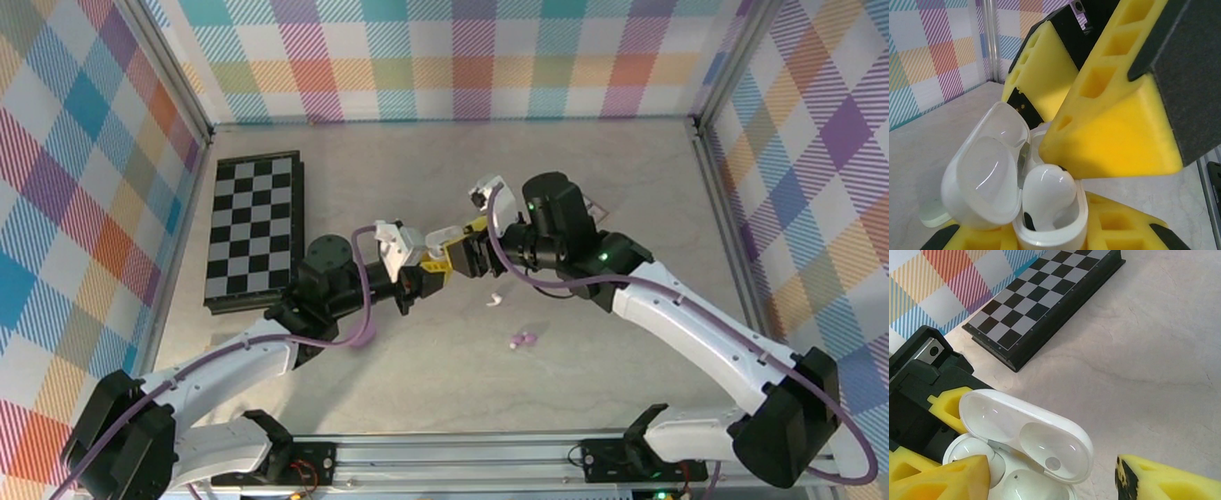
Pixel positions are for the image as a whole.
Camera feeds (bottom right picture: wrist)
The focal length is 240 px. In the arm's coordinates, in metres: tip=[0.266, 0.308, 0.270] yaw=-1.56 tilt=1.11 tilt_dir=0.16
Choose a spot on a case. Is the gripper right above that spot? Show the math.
Case: at (1033, 433)
Spot straight below the gripper: (1052, 467)
Error right in the picture ≈ -0.004 m
Error up in the picture ≈ 0.010 m
Picture right, in the arm's axes = (cos(yaw), sin(yaw)) = (cos(-1.56), sin(-1.56)) = (0.011, -1.000)
Picture up, in the arm's axes = (-sin(yaw), cos(yaw)) = (1.000, 0.011)
Move = error right · picture right + error up · picture up = -0.004 · (0.011, -1.000) + 0.010 · (1.000, 0.011) = (0.010, 0.004) m
Goal = tip + move = (0.266, 0.308) + (0.010, 0.004) = (0.276, 0.312) m
Length of the move = √(0.010² + 0.004²) = 0.011 m
Lined up (within 0.02 m)? 0.011 < 0.02, so yes
